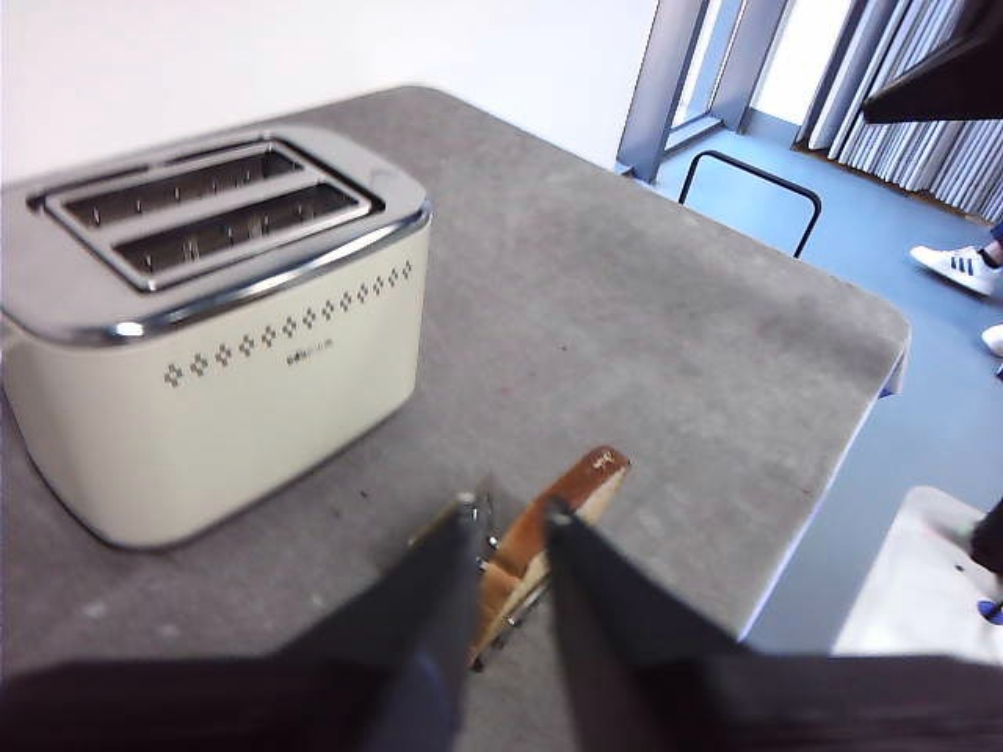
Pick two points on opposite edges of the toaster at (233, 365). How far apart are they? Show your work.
Actual size ≈ 22.9 cm
Endpoints: (178, 144), (266, 492)
Size in the image = √((266 − 178)² + (492 − 144)²) = 359 px
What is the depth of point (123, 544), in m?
0.424
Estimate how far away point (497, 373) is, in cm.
62.4
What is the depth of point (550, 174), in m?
0.946
